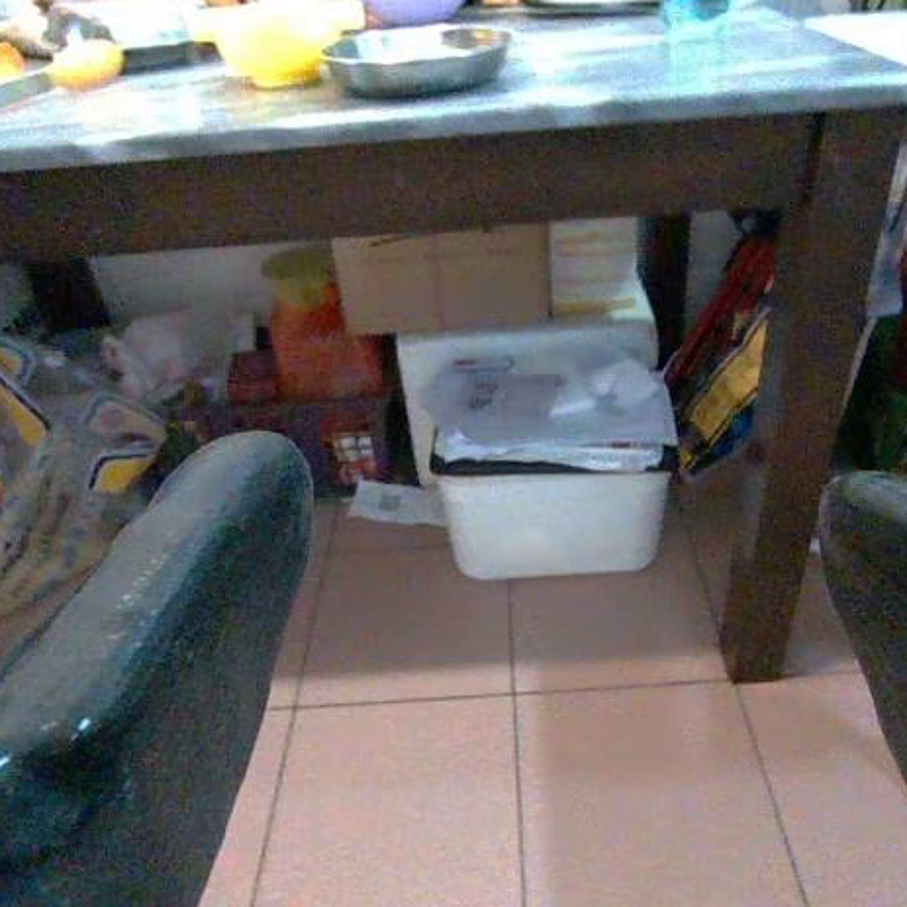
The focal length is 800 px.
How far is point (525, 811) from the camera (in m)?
0.900
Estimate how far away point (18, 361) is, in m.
1.091
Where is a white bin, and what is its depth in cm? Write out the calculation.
Position in the image: (510, 545)
Edges: (449, 526), (661, 524)
Size in the image = √((661 - 449)² + (526 - 524)²) = 212 px
True size ≈ 29.2 cm
Depth = focal length × true size / size in the image = 800 × 29.2 / 212 = 110.2 cm
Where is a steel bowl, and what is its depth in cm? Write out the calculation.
Position in the image: (435, 59)
Edges: (328, 67), (504, 56)
Size in the image = √((504 - 328)² + (67 - 56)²) = 176 px
True size ≈ 13.5 cm
Depth = focal length × true size / size in the image = 800 × 13.5 / 176 = 61.4 cm
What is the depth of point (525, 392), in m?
1.094
